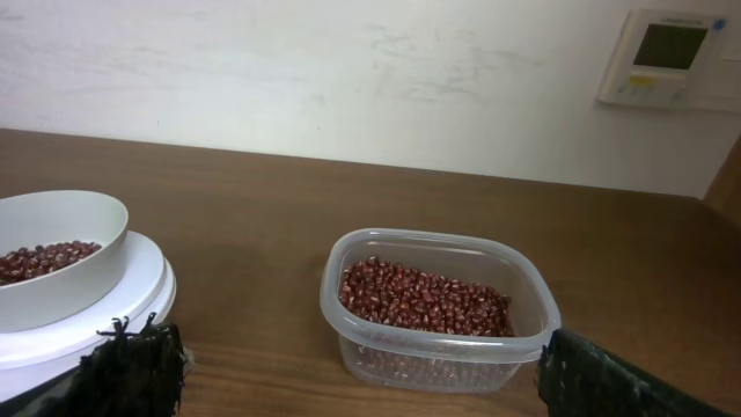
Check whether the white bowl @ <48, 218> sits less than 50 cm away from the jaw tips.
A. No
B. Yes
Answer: B.
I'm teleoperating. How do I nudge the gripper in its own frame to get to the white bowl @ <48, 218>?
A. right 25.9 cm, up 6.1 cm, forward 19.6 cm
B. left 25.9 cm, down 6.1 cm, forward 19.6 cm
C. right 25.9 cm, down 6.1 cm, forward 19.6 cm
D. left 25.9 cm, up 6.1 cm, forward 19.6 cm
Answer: B.
